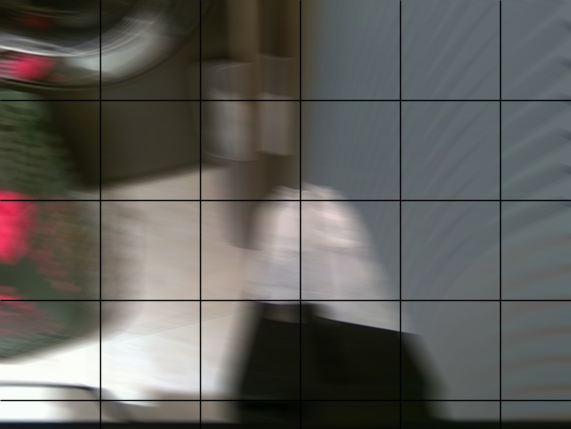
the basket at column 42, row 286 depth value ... 575 mm
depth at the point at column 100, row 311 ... 749 mm
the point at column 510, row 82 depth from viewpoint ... 171 mm
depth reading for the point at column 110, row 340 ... 719 mm
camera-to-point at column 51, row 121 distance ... 746 mm
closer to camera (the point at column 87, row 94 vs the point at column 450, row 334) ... The point at column 450, row 334
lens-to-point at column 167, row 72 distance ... 733 mm
